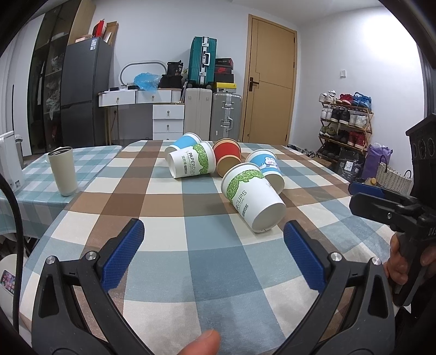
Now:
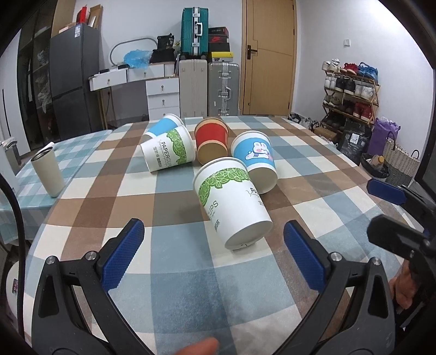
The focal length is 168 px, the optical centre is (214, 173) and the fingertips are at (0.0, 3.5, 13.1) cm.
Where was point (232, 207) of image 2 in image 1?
[257, 194]
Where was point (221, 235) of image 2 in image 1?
[248, 218]
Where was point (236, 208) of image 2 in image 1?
[260, 195]
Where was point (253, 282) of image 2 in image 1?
[274, 255]
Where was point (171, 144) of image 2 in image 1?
[197, 155]
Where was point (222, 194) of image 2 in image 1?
[249, 186]
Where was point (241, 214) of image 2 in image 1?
[264, 199]
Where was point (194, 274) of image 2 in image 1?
[226, 250]
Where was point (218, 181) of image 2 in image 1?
[245, 177]
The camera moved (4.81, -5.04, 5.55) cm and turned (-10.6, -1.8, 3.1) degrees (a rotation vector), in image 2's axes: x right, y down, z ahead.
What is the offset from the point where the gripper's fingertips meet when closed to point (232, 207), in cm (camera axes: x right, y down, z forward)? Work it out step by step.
Match in image 1: (257, 194)
Lens distortion: small
With the camera's turn undone = (257, 194) rotated by (10.6, 1.8, -3.1) degrees = (263, 160)
Shift in y = 160 - 207 = -47 px
Pixels from centre = 160 - 173 = -13 px
Depth = (focal length × move down - pixels from centre × move ahead) / shift = (168 × (-5.04) - (-13) × 5.55) / (-47) = (-846.72 - (-72.15)) / (-47) = -774.57 / (-47) = 16.5 cm
Right of the camera = (x - centre x) × depth / focal length = (232 - 214) × 16.5 / 168 = 1.8 cm
Down from the camera = (y - centre y) × depth / focal length = (207 - 173) × 16.5 / 168 = 3.3 cm
Offset = (right, down, depth) - fingertips = (1.8, 3.3, 16.5) - (0.0, 3.5, 13.1) = (1.8, -0.2, 3.4) cm
Between the fingers? no
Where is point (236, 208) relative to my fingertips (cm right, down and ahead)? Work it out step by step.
Match in image 1: (260, 195)
Lens distortion: small
With the camera's turn undone = (260, 195) rotated by (10.6, 1.8, -3.1) degrees = (266, 161)
Shift in y = 161 - 208 = -47 px
Pixels from centre = 161 - 173 = -12 px
Depth = (focal length × move down - pixels from centre × move ahead) / shift = (168 × (-5.04) - (-12) × 5.55) / (-47) = (-846.72 - (-66.6)) / (-47) = -780.12 / (-47) = 16.6 cm
Right of the camera = (x - centre x) × depth / focal length = (236 - 214) × 16.6 / 168 = 2.2 cm
Down from the camera = (y - centre y) × depth / focal length = (208 - 173) × 16.6 / 168 = 3.5 cm
Offset = (right, down, depth) - fingertips = (2.2, 3.5, 16.6) - (0.0, 3.5, 13.1) = (2.2, 0.0, 3.5) cm
Between the fingers? no
